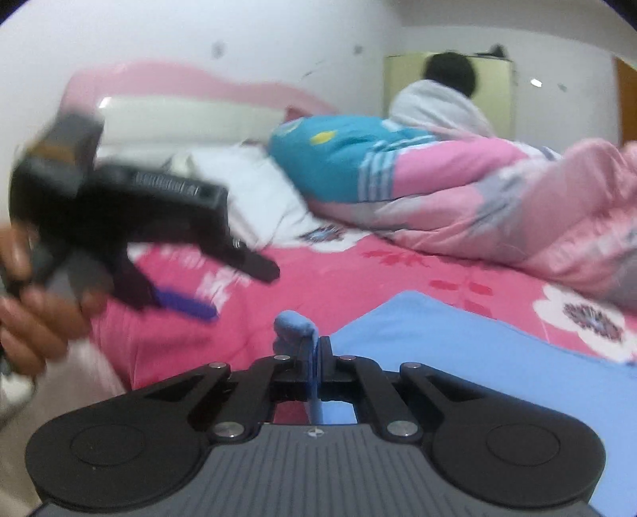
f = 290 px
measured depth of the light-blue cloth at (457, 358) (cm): 23.2
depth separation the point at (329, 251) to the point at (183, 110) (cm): 41.3
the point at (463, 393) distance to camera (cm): 6.9
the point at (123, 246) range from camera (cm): 15.2
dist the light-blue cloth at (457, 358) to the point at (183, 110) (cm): 120.9
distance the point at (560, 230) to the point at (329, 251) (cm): 47.2
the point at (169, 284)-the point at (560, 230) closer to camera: point at (169, 284)
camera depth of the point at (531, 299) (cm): 39.2
